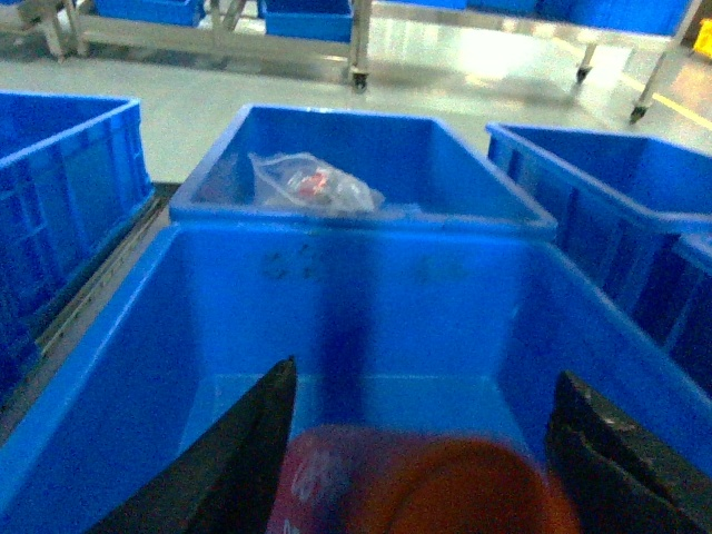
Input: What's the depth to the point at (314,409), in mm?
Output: 401 mm
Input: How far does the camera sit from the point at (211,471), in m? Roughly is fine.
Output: 0.07 m
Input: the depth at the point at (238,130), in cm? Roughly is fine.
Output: 63 cm
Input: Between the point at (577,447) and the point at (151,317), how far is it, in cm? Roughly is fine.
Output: 27 cm
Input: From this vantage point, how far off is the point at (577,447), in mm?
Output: 84 mm
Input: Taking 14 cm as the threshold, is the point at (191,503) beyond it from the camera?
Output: no
